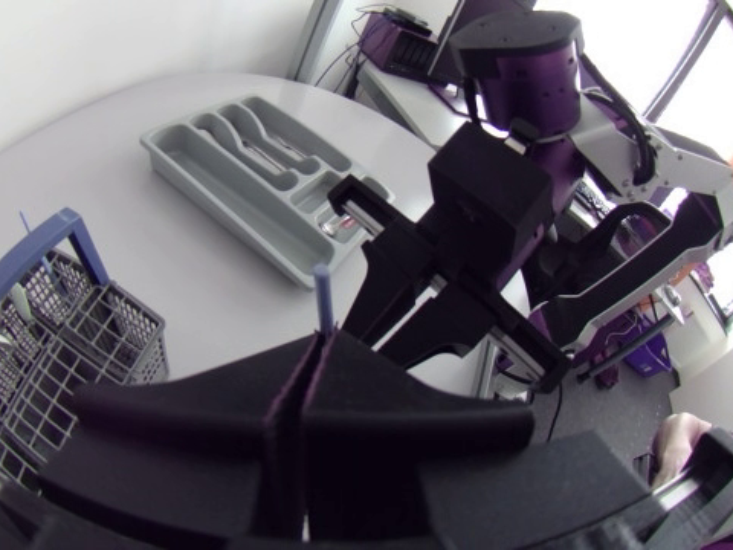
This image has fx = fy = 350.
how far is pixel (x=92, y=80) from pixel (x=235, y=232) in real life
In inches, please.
~19.8 inches
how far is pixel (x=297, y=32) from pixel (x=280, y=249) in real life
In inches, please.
~41.6 inches
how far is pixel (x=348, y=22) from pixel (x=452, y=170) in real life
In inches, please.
~57.9 inches
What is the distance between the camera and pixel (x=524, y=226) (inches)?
~4.7 inches
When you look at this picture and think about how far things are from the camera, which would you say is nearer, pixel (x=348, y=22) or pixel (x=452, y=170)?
Pixel (x=452, y=170)
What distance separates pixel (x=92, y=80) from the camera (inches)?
~17.8 inches
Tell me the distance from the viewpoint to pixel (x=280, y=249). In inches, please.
~18.9 inches
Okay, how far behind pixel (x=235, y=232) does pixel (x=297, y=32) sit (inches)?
~24.1 inches
